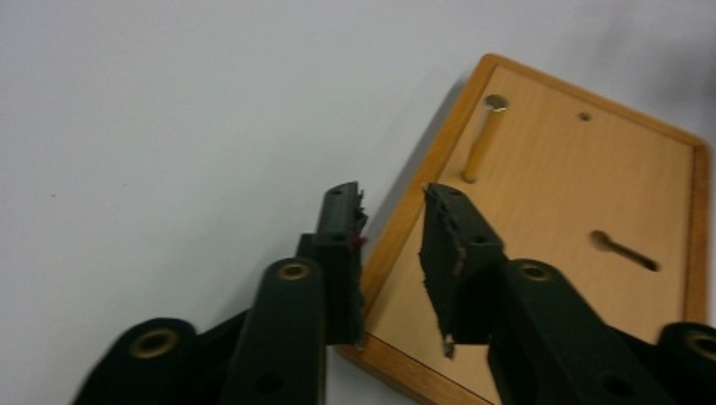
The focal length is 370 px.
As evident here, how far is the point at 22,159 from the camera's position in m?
0.166

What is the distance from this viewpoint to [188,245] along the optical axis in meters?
0.153

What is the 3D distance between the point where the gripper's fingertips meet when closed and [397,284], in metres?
0.028

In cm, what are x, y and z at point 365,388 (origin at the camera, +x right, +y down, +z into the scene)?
(0.3, 6.7, 13.2)

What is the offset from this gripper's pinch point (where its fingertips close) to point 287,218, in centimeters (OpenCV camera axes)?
(-4.1, -0.1, 4.9)

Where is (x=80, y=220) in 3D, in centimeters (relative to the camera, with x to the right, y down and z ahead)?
(-11.8, 0.7, 15.4)

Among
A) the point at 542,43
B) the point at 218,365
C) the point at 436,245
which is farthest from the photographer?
the point at 542,43

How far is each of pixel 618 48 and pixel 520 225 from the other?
0.611 feet

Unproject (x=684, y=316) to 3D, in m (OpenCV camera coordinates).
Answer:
(0.120, 0.042, 0.134)

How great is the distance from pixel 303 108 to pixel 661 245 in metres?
0.173

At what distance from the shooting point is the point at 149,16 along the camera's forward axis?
222mm

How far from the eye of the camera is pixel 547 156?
0.542ft

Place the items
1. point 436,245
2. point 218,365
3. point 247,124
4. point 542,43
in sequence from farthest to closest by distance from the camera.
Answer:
1. point 542,43
2. point 247,124
3. point 436,245
4. point 218,365

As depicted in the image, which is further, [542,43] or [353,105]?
[542,43]

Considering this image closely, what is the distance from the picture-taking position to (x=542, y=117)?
177 mm

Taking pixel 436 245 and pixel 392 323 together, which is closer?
pixel 436 245

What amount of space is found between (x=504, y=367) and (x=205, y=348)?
0.055 meters

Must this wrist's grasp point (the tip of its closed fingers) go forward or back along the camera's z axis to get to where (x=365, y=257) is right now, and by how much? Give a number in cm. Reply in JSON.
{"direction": "forward", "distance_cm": 4.0}

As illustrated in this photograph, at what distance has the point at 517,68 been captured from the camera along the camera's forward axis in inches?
7.58

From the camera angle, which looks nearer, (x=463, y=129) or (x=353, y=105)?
(x=463, y=129)

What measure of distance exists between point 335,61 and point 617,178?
157 mm

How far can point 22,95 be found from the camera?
0.184m

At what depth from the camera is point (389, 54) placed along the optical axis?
22.2 cm

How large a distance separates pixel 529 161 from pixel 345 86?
105 mm

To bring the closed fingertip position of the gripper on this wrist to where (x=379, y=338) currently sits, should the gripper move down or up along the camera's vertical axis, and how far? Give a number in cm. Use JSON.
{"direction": "down", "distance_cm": 3.7}

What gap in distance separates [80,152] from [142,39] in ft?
0.270

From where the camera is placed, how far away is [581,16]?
25.9 cm
